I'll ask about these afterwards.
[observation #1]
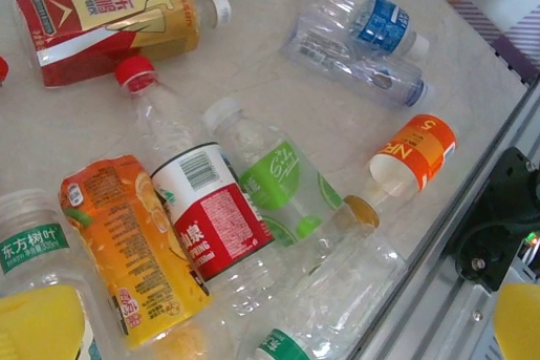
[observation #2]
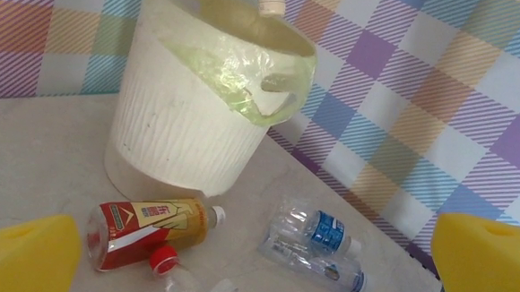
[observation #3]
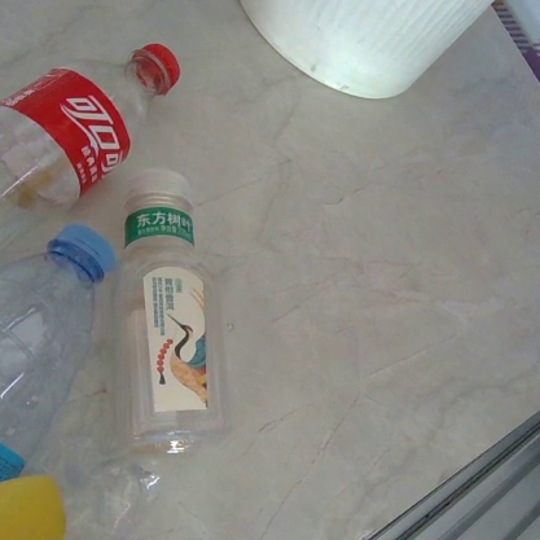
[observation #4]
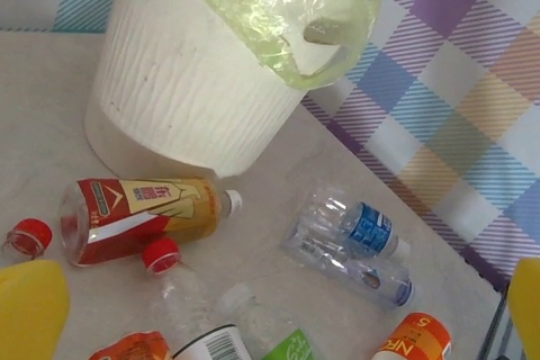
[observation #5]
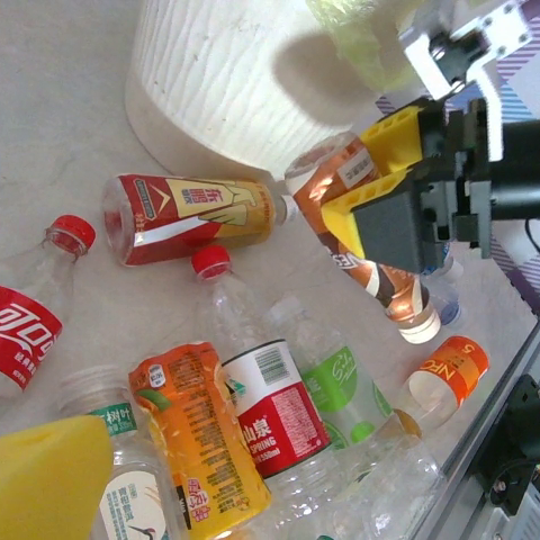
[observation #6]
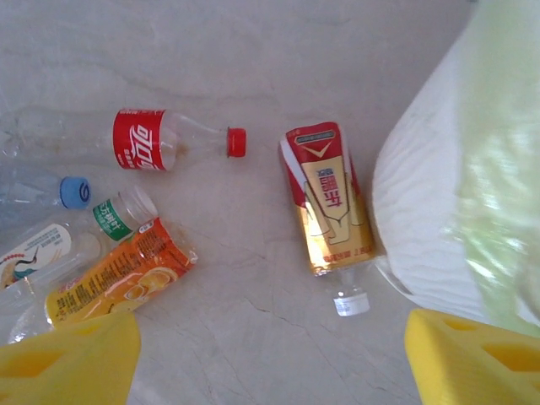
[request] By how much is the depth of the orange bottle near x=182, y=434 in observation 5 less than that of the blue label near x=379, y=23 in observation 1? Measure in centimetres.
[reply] 18
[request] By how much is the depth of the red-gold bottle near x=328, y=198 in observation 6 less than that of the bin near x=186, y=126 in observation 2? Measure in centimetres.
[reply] 15
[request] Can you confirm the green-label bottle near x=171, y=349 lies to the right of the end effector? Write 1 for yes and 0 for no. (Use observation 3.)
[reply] 0
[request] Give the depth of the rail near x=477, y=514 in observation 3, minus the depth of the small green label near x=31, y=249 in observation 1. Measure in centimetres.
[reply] 11
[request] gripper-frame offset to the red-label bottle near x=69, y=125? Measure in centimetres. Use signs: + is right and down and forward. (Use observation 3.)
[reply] -13, -4, 22
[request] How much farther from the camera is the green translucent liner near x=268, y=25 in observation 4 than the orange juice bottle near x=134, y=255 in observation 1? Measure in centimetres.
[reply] 10
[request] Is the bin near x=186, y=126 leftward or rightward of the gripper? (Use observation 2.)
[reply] left
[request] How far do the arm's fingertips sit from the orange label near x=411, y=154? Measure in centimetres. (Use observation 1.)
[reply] 33
